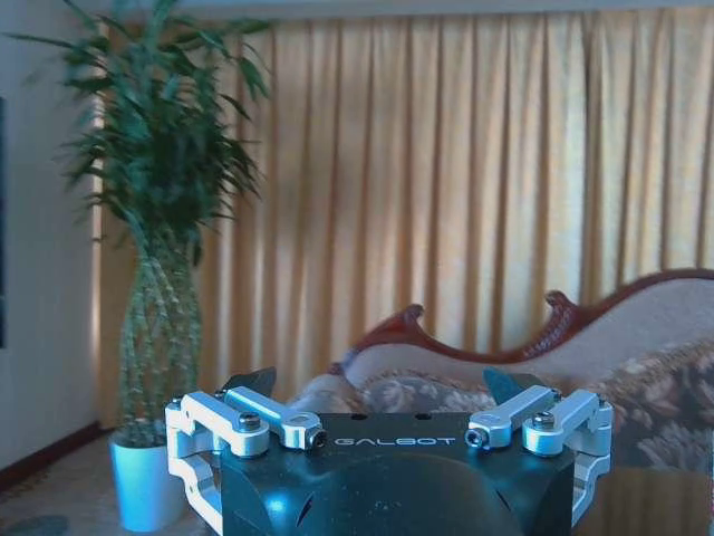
Tell me the distance between the spot at pixel (126, 408) and the spot at pixel (57, 411).
A) 1.6 m
B) 1.0 m
-> B
The spot at pixel (433, 210) is how far from the spot at pixel (684, 80)?
A) 1.4 m
B) 2.6 m
-> A
Say the depth of the spot at pixel (126, 408).
A) 6.2 m
B) 3.2 m
C) 1.6 m
D) 0.8 m
-> C
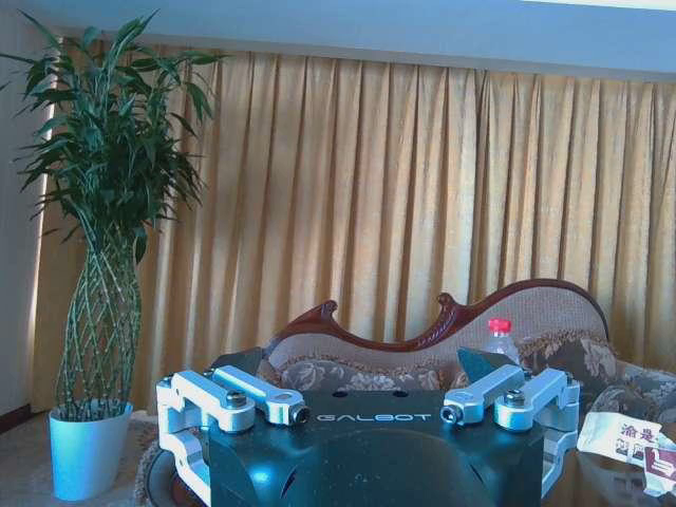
Tell me the distance between the spot at pixel (447, 112) and the spot at pixel (425, 258).
A) 1.8 m
B) 0.5 m
C) 0.9 m
-> C
The spot at pixel (312, 176) is how far from the spot at pixel (55, 226)?
A) 0.4 m
B) 3.1 m
C) 1.6 m
D) 0.8 m
-> C
Say the depth of the spot at pixel (312, 176).
A) 3.8 m
B) 1.2 m
C) 2.6 m
D) 1.7 m
-> C
